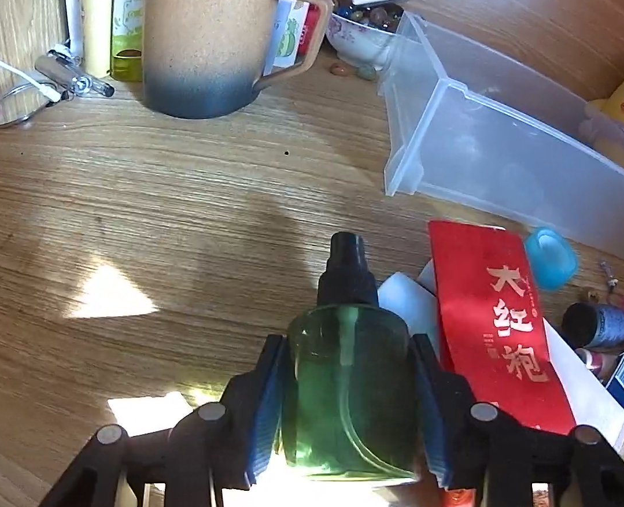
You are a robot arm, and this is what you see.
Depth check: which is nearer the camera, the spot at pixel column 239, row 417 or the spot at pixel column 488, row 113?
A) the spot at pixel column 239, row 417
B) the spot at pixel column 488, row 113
A) the spot at pixel column 239, row 417

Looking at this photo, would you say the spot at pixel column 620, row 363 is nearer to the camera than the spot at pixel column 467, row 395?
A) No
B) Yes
A) No

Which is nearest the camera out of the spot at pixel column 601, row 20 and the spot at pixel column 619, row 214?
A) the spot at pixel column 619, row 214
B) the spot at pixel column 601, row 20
A) the spot at pixel column 619, row 214

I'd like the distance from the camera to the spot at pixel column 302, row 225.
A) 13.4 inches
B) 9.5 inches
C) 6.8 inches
C) 6.8 inches

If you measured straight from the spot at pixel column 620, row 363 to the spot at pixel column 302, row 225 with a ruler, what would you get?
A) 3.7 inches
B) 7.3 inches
B) 7.3 inches

